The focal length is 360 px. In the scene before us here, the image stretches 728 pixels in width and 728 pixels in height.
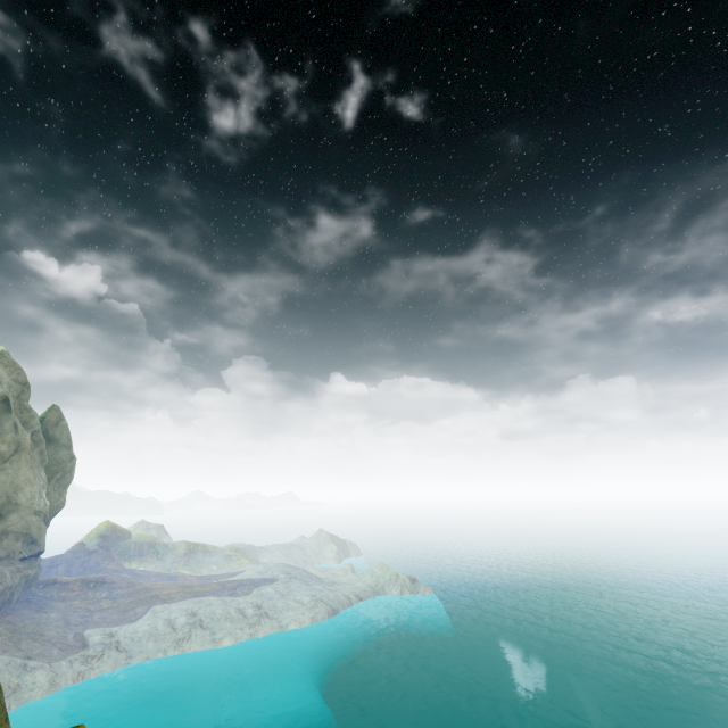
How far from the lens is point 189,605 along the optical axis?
4231cm

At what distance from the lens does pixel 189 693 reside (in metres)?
32.2

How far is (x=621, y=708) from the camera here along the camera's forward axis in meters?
44.2

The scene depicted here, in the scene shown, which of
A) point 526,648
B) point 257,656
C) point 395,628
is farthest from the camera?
point 526,648

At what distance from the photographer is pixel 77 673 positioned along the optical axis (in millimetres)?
31688

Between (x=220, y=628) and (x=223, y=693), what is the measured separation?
342 inches

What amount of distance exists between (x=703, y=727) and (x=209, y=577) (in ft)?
217

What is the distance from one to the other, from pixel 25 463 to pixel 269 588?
33914mm

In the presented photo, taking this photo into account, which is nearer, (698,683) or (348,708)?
(348,708)

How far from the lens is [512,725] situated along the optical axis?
130 ft

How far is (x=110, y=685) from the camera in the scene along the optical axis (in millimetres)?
31797

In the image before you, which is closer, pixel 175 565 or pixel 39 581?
pixel 39 581

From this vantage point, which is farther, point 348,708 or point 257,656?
point 348,708

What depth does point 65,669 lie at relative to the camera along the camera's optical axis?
31562 millimetres

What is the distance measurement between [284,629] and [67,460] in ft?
134

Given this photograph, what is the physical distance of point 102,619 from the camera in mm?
38625

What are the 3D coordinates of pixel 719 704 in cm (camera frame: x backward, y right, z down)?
(-4391, 4288, 4109)

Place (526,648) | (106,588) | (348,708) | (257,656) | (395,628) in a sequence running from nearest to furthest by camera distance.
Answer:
(257,656), (348,708), (106,588), (395,628), (526,648)

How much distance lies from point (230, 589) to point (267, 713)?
837 inches

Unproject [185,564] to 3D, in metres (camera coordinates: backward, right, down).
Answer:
(-63.97, -31.28, 35.28)

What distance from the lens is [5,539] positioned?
3756 centimetres

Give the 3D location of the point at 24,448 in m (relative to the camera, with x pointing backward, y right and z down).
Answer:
(-43.44, -40.52, 10.11)

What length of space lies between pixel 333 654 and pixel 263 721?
630 inches
